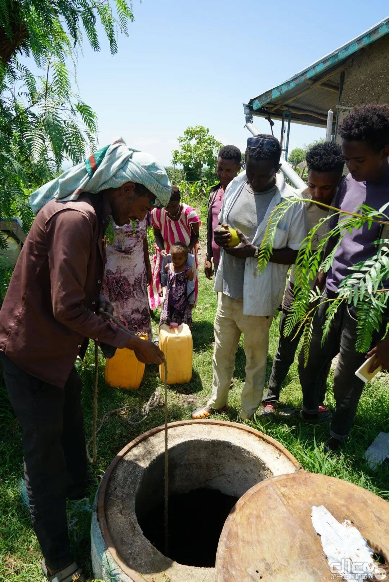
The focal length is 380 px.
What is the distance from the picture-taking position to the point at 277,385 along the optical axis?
128 inches

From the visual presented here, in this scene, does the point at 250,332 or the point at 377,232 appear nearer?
the point at 377,232

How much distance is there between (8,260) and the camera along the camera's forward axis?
2.95 meters

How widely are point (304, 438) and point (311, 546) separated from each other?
1405 millimetres

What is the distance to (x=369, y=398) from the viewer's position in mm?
3262

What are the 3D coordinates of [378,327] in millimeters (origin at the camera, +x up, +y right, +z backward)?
(-129, 653, -1346)

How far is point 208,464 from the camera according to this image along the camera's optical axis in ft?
8.13

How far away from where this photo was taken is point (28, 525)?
2.31m

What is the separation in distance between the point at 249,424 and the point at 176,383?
3.24 ft

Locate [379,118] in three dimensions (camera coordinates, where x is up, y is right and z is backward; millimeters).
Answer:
(939, 1004, -2057)

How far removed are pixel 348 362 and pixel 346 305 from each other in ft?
1.17

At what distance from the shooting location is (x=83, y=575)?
1977 mm

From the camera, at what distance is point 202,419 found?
273 centimetres

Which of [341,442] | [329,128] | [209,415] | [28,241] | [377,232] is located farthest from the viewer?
[329,128]

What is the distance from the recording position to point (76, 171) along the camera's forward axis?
1735 mm

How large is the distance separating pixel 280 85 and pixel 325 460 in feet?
14.8

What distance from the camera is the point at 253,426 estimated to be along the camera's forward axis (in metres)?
2.87

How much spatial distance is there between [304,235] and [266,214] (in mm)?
302

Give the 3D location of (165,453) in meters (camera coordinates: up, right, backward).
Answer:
(-0.95, -0.17, -2.22)

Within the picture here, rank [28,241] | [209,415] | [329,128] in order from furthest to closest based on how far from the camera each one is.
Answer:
[329,128], [209,415], [28,241]

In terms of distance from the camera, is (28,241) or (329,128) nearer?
(28,241)

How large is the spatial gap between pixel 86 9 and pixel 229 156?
1702 millimetres

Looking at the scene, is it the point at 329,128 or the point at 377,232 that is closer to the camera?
the point at 377,232
